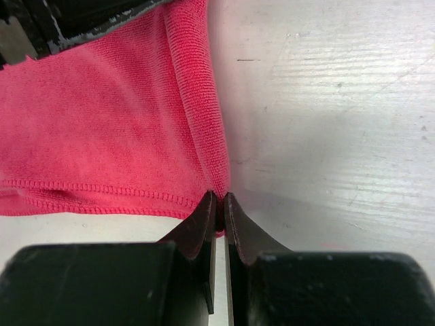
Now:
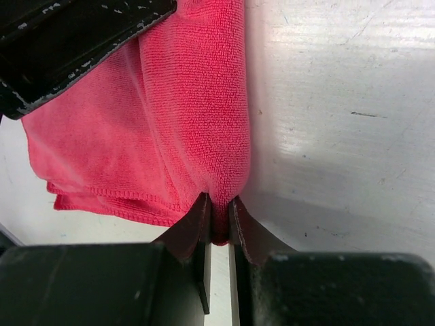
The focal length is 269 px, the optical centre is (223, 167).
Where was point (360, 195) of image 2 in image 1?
[253, 125]
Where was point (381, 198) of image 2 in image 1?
[268, 124]
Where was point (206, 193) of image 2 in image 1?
moved
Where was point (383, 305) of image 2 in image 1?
on the gripper
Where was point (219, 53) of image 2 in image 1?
hidden
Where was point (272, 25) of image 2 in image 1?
out of view
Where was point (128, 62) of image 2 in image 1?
hidden
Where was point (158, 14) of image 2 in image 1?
moved
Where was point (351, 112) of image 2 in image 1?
[237, 60]
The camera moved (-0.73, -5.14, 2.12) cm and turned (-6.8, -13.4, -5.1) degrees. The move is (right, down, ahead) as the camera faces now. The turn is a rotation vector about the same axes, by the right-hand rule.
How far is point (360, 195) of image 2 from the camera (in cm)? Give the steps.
Match in image 1: (253, 125)
Lens distortion: small
Corrected for the turn = (253, 125) rotated by (6.8, 13.4, 5.1) degrees = (327, 94)
Shift in y = 94 - 195 = -101 px
Pixels from centre = 94 - 167 = -73 px
Depth = (focal length * move down - pixels from centre * move ahead) / shift = (269 * (-5.14) - (-73) * 2.12) / (-101) = (-1382.66 - (-154.76)) / (-101) = -1227.9 / (-101) = 12.2 cm
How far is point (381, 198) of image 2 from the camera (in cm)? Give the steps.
Match in image 1: (268, 124)
Lens distortion: small
Corrected for the turn = (268, 124) rotated by (6.8, 13.4, 5.1) degrees = (345, 94)
Shift in y = 94 - 198 = -104 px
Pixels from centre = 94 - 167 = -73 px
Depth = (focal length * move down - pixels from centre * move ahead) / shift = (269 * (-5.14) - (-73) * 2.12) / (-104) = (-1382.66 - (-154.76)) / (-104) = -1227.9 / (-104) = 11.8 cm
